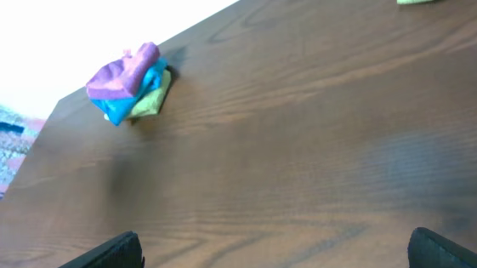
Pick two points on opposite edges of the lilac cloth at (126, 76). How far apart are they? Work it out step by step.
Actual size ≈ 16.5 cm
Opposite edges: (89, 97), (158, 59)
Size in the image = √((158 − 89)² + (97 − 59)²) = 79 px
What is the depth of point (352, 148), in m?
0.301
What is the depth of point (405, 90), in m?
0.301
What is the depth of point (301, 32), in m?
0.442
